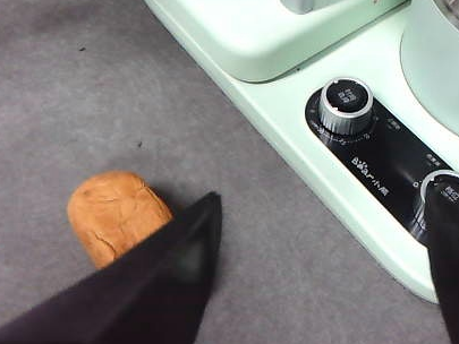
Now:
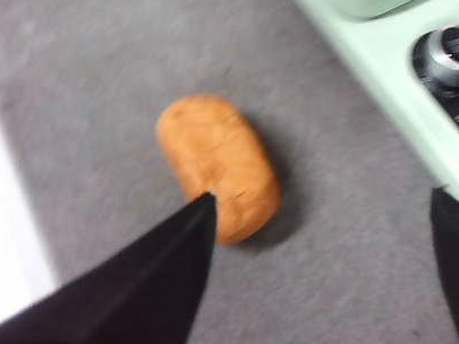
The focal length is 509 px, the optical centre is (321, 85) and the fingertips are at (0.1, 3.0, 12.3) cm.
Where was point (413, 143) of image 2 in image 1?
[316, 190]
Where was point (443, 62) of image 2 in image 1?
[335, 113]
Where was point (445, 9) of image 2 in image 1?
[336, 65]
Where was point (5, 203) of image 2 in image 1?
out of view
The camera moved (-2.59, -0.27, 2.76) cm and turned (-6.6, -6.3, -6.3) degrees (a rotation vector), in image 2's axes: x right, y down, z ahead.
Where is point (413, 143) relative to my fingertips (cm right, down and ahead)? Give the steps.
In image 1: (316, 190)
Lens distortion: small
Corrected for the turn = (316, 190) rotated by (6.6, 6.3, 6.3) degrees = (364, 132)
Parallax in x = 364 − 413 = -49 px
Pixels from centre = 364 − 321 = 43 px
Depth = (focal length × move right − pixels from centre × move ahead) / parallax = (509 × (-2.59) − 43 × 2.76) / (-49) = (-1318.31 − 118.68) / (-49) = -1436.99 / (-49) = 29.3 cm
Right of the camera = (x − centre x) × depth / focal length = (413 − 321) × 29.3 / 509 = 5.3 cm
Down from the camera = (y − centre y) × depth / focal length = (143 − 85) × 29.3 / 509 = 3.3 cm
From the fingertips = (right, down, depth) − fingertips = (5.3, 3.3, 29.3) − (0.1, 3.0, 12.3) = (5.2, 0.3, 17.0) cm
Between the fingers? no
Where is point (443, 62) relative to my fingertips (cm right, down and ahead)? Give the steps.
In image 1: (335, 113)
Lens distortion: small
Corrected for the turn = (335, 113) rotated by (6.6, 6.3, 6.3) degrees = (391, 59)
Parallax in x = 391 − 443 = -52 px
Pixels from centre = 391 − 321 = 70 px
Depth = (focal length × move right − pixels from centre × move ahead) / parallax = (509 × (-2.59) − 70 × 2.76) / (-52) = (-1318.31 − 193.2) / (-52) = -1511.51 / (-52) = 29.1 cm
Right of the camera = (x − centre x) × depth / focal length = (443 − 321) × 29.1 / 509 = 7.0 cm
Down from the camera = (y − centre y) × depth / focal length = (62 − 85) × 29.1 / 509 = -1.3 cm
From the fingertips = (right, down, depth) − fingertips = (7.0, -1.3, 29.1) − (0.1, 3.0, 12.3) = (6.9, -4.3, 16.8) cm
Between the fingers? no
